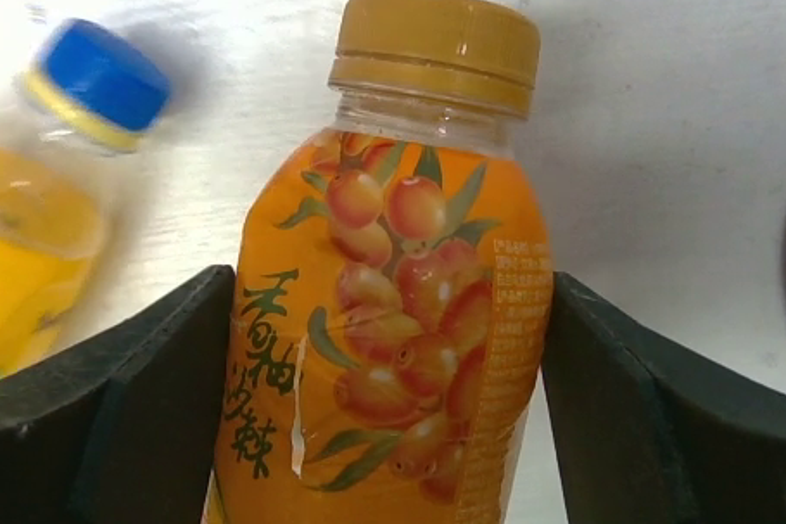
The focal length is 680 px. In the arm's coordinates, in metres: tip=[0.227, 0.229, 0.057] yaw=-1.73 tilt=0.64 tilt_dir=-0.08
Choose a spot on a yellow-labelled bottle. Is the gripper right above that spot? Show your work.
Yellow-labelled bottle: pixel (394, 284)
Where the gripper would land: (387, 285)
Offset right in the picture: about 0.004 m
Offset up in the picture: about 0.012 m
Picture right, in the arm's axes = (cos(yaw), sin(yaw)) = (cos(-1.73), sin(-1.73)) = (-0.159, -0.987)
Picture up, in the arm's axes = (-sin(yaw), cos(yaw)) = (0.987, -0.159)
Move = offset right * picture right + offset up * picture up = 0.004 * (-0.159, -0.987) + 0.012 * (0.987, -0.159) = (0.011, -0.006) m
Goal = tip + move = (0.227, 0.229) + (0.011, -0.006) = (0.238, 0.223) m
Length of the move = sqrt(0.011^2 + (-0.006)^2) = 0.013 m
Lined up (within 0.02 m)? 0.013 < 0.02, so yes
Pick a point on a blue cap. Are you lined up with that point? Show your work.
Blue cap: pixel (87, 63)
Where the gripper would land: (387, 285)
Offset right in the picture: about -0.068 m
Offset up in the picture: about 0.047 m
Picture right, in the arm's axes = (cos(yaw), sin(yaw)) = (cos(-1.73), sin(-1.73)) = (-0.159, -0.987)
Picture up, in the arm's axes = (-sin(yaw), cos(yaw)) = (0.987, -0.159)
Move = offset right * picture right + offset up * picture up = -0.068 * (-0.159, -0.987) + 0.047 * (0.987, -0.159) = (0.057, 0.060) m
Goal = tip + move = (0.227, 0.229) + (0.057, 0.060) = (0.284, 0.289) m
Length of the move = sqrt(0.057^2 + 0.060^2) = 0.083 m
Lined up (within 0.02 m)? 0.083 >= 0.02, so no
